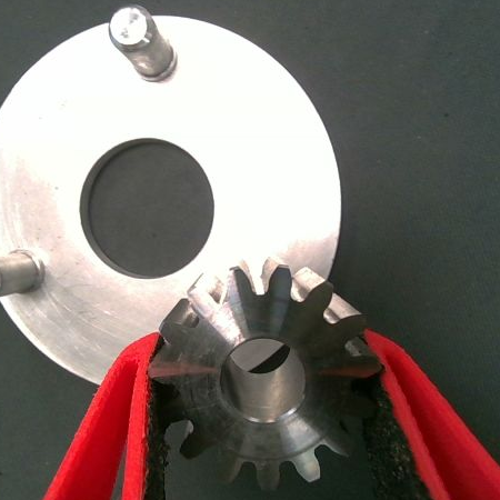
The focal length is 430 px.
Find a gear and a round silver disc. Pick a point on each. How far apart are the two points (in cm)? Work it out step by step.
Gear: pixel (267, 413), depth ≈ 7.7 cm
Round silver disc: pixel (230, 106), depth ≈ 14.5 cm
Difference across the image ≈ 7.8 cm
Depth difference = 14.5 - 7.7 = 6.8 cm
Distance = √(difference across the image² + depth difference²) = √(7.8² + 6.8²) = 10.3 cm
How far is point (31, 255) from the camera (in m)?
0.156
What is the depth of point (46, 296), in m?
0.157
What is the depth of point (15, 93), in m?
0.154
